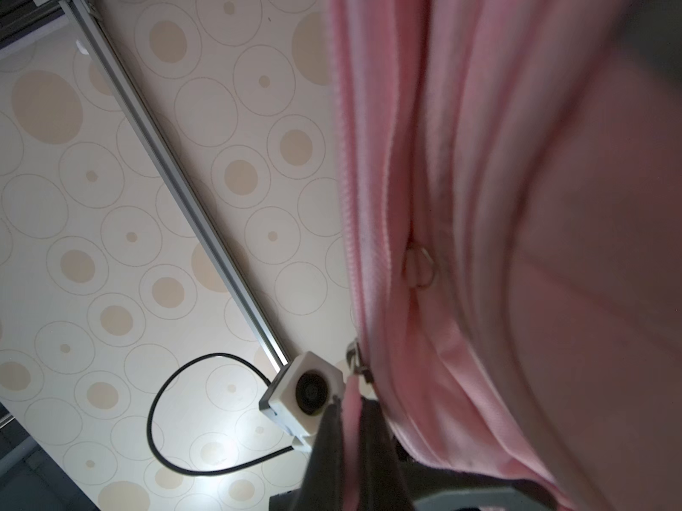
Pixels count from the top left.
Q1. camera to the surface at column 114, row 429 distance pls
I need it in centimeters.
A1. I'd estimate 61.0 cm.

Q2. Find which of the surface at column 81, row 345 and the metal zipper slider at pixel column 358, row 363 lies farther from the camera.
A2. The surface at column 81, row 345 is further.

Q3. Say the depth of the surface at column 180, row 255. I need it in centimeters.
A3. That's 54.5 cm.

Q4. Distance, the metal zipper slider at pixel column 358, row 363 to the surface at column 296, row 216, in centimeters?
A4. About 48.4 cm apart.

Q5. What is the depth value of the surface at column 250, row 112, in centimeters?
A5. It's roughly 49.9 cm from the lens.

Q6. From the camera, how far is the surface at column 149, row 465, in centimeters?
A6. The depth is 63.3 cm.

